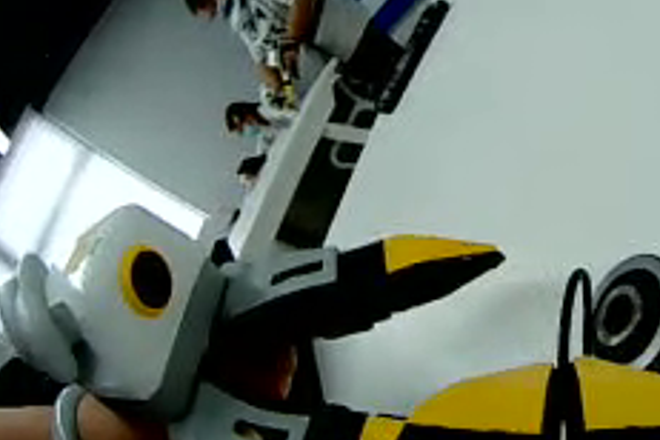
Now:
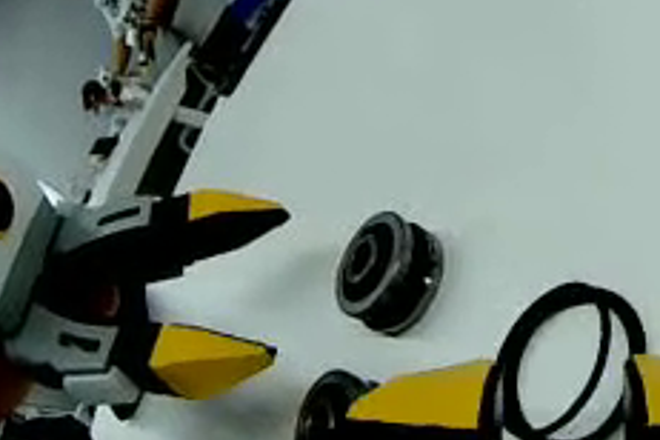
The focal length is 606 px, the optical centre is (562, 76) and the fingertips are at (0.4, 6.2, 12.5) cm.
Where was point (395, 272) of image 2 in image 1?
out of view
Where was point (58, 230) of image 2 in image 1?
[224, 293]
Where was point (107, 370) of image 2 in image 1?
out of view
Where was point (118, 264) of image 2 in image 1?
[296, 321]
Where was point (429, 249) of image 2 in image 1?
out of view
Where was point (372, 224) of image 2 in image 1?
[627, 270]
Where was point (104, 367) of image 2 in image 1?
out of view
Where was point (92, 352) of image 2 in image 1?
out of view
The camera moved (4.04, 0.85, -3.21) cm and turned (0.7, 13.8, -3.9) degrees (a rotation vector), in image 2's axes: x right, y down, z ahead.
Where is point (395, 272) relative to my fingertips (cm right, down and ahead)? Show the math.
In image 1: out of view, so can't triangulate
Depth ≈ 18.7 cm
Right of the camera ≈ -5.5 cm
Down from the camera ≈ 6.5 cm
From the fingertips = (right, down, depth) − fingertips = (-5.5, 6.5, 18.7) − (0.4, 6.2, 12.5) = (-5.9, 0.3, 6.2) cm
Would closing now pinch that exact spot? no
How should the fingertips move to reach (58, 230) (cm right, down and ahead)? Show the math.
In image 1: (224, 293)
Lens distortion: too large to triangulate
Depth ≈ 21.0 cm
Right of the camera ≈ -24.4 cm
Down from the camera ≈ 7.4 cm
From the fingertips = (right, down, depth) − fingertips = (-24.4, 7.4, 21.0) − (0.4, 6.2, 12.5) = (-24.8, 1.2, 8.5) cm
Would closing now pinch that exact spot? no
